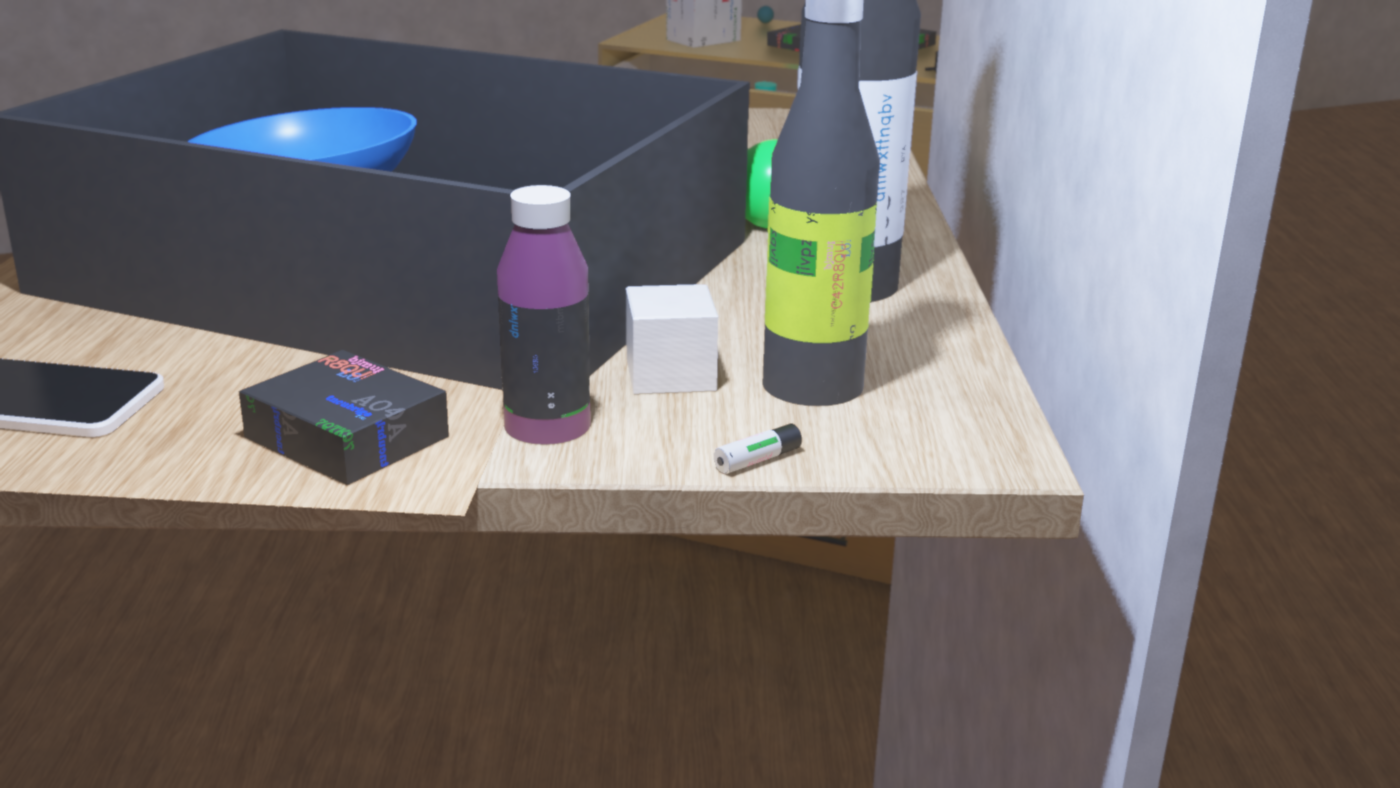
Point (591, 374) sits eight hundred sixty-two millimetres from the camera.
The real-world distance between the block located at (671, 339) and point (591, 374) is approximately sixty-three millimetres.
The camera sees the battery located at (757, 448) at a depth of seven hundred fifty-eight millimetres.
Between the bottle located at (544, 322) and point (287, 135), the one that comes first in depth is the bottle located at (544, 322).
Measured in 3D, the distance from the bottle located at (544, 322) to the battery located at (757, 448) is one hundred twenty-nine millimetres.
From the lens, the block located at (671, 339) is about eight hundred twenty-seven millimetres away.
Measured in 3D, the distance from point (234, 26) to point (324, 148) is two thousand eight hundred thirty-eight millimetres.
